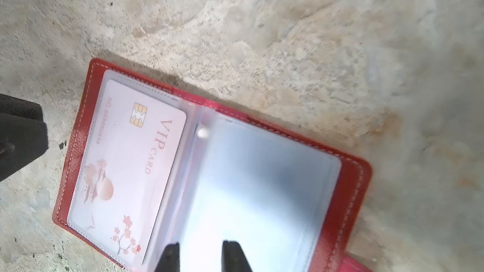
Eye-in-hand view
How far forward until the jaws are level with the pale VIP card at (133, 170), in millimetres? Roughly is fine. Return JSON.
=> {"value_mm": 70}
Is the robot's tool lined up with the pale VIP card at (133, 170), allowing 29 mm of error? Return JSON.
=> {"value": false}
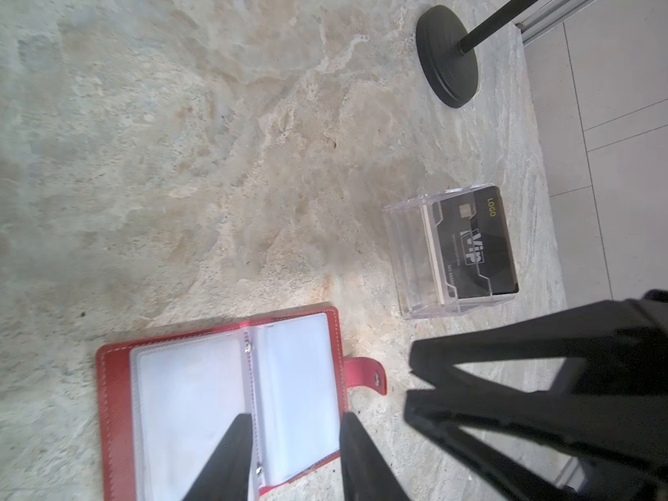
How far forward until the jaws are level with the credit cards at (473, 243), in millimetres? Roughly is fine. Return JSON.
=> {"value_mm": 176}
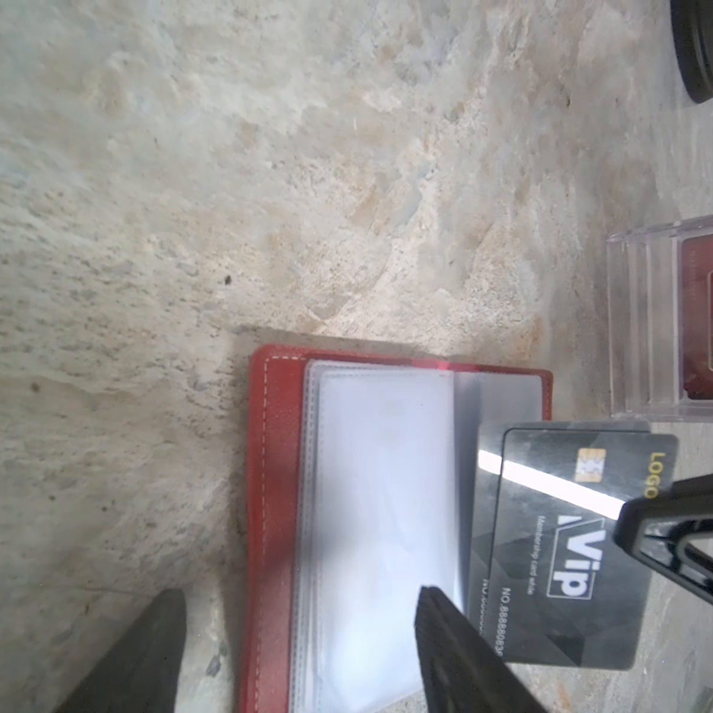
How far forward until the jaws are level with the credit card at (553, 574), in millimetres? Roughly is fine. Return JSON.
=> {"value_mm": 39}
